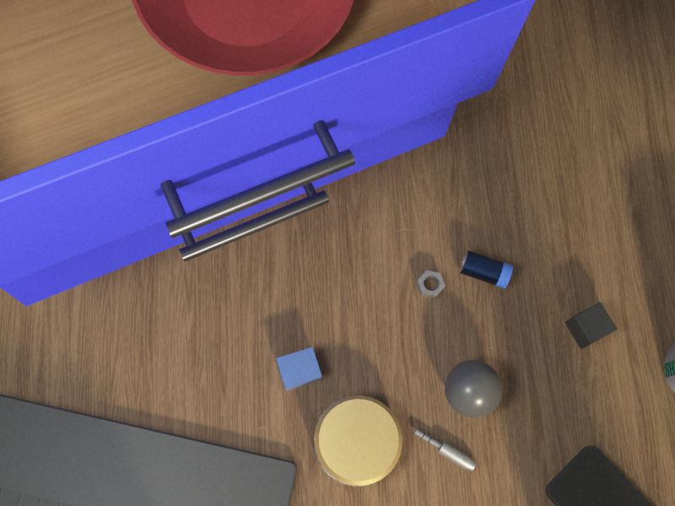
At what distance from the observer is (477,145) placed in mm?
913

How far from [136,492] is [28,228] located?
37.8 centimetres

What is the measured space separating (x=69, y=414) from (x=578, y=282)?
21.33 inches

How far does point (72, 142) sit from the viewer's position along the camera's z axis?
57.7cm

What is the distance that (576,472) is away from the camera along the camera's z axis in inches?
31.66

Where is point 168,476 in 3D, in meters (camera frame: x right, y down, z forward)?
(-0.163, 0.216, 0.780)

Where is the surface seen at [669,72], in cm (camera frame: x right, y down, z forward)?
(39.0, -21.2, 95.3)

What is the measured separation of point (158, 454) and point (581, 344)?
0.442m

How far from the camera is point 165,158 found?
479 millimetres

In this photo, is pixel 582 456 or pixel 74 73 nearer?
pixel 74 73

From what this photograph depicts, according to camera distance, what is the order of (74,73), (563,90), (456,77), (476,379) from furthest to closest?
(563,90), (476,379), (74,73), (456,77)

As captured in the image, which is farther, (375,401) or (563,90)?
(563,90)

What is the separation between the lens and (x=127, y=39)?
0.603m

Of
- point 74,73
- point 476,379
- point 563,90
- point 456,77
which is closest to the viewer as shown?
point 456,77

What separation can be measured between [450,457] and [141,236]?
376mm

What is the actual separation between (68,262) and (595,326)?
51.3cm

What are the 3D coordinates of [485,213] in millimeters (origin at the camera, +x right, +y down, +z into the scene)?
(162, -43, 889)

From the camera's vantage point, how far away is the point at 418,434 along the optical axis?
806 millimetres

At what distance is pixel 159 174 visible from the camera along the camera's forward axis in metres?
0.495

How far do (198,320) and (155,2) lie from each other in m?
0.351

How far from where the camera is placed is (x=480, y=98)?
0.931 meters

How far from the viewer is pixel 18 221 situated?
471mm
